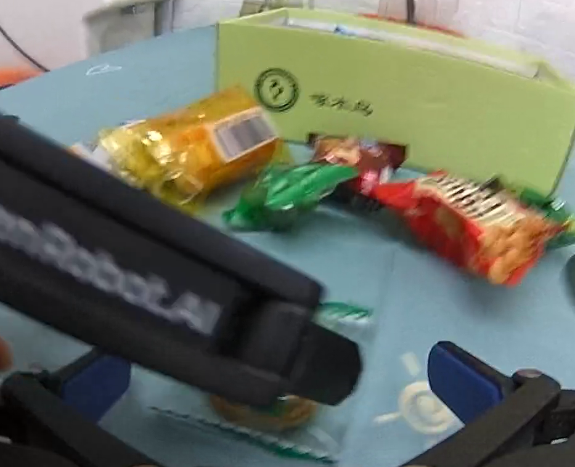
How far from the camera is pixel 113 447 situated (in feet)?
0.20

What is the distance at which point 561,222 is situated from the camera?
0.758 ft

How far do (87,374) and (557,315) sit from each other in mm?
222

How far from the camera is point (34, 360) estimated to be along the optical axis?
6.42 inches

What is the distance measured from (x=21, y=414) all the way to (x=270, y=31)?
0.31m

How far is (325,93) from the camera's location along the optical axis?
0.33 m

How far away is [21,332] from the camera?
17.4 centimetres

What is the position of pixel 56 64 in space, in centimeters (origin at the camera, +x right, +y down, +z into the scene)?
(-44.1, -32.2, 76.0)

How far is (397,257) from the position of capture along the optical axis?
24.4cm

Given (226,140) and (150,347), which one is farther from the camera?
(226,140)

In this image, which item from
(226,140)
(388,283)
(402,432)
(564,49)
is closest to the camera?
(402,432)

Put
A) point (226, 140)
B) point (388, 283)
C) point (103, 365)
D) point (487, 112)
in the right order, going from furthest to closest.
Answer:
point (487, 112) → point (226, 140) → point (388, 283) → point (103, 365)

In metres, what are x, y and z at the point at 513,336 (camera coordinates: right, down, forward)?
(0.108, 0.049, 0.198)

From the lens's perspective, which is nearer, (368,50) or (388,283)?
(388,283)

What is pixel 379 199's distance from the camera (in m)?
0.25

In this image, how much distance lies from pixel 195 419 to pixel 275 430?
2.9 cm

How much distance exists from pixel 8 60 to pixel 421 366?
3.231ft

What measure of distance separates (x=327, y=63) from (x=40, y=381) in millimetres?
292

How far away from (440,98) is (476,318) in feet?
0.55

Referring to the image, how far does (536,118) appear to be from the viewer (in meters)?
0.28

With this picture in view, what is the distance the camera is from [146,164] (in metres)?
0.25

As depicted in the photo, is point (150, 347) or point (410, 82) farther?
point (410, 82)

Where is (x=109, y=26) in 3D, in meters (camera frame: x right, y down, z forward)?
(-0.329, -0.383, 0.746)
